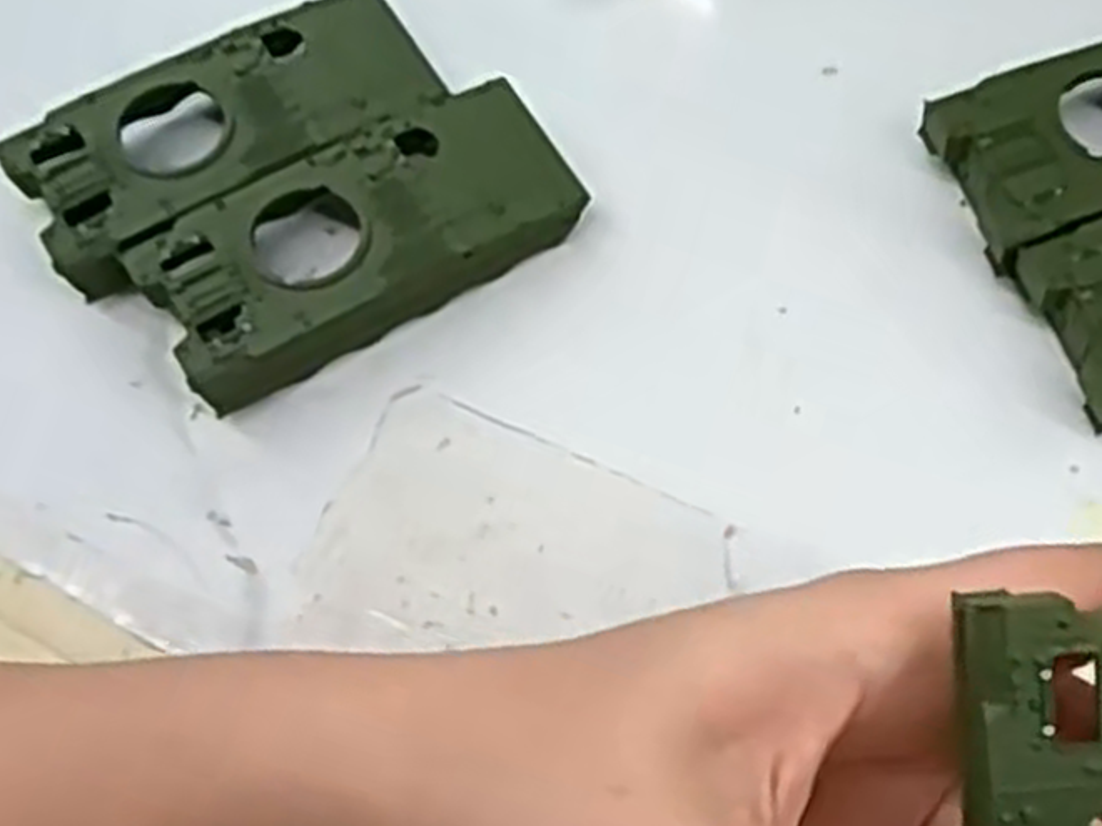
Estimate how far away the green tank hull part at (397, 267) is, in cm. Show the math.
Opposite edges: (177, 360), (563, 158)
Actual size ≈ 10.9 cm
Size in the image = √((563 - 177)² + (360 - 158)²) = 436 px
Focal length ≈ 1300 px
Distance = focal length × actual size / size in the image = 1300 × 10.9 / 436 = 32.5 cm
